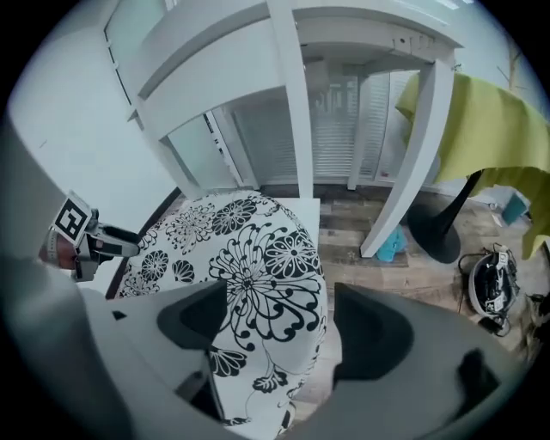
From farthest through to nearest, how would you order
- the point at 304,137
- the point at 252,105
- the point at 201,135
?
the point at 201,135, the point at 252,105, the point at 304,137

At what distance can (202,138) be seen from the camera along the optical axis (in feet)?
2.942

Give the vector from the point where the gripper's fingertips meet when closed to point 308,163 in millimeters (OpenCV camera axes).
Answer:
(62, -146, 98)

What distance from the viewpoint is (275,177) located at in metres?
1.046

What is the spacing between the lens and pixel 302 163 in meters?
0.208

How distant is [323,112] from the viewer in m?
0.594

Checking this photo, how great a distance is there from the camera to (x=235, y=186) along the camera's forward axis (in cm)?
124.7

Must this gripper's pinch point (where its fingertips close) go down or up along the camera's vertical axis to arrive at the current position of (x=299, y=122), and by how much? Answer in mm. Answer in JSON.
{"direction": "up", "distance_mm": 191}

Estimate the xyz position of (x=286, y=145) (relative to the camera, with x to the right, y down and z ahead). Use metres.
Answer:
(0.070, -0.507, 0.820)

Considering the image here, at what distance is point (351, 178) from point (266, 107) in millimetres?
725

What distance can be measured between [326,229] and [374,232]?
30.2 centimetres

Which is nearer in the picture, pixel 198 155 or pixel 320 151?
pixel 320 151

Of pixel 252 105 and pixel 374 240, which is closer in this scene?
pixel 374 240

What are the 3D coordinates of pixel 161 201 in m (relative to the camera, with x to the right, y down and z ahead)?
(-1.437, -0.223, 1.301)

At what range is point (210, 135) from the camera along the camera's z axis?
2.836ft

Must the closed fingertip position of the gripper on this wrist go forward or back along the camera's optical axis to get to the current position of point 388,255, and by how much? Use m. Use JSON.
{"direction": "forward", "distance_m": 0.413}

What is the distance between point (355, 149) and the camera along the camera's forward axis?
665mm

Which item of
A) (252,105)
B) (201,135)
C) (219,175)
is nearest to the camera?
(252,105)

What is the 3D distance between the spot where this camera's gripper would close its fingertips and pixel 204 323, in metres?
0.061

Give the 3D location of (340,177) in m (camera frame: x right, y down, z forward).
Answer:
(0.483, -0.315, 0.892)

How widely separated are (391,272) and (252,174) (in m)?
1.099

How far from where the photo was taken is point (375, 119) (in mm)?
530

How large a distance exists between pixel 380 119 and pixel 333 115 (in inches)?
11.12

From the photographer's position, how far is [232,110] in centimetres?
68.2

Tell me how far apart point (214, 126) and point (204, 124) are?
0.106 m

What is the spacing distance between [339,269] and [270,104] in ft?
3.272

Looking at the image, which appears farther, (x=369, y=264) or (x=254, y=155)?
(x=254, y=155)
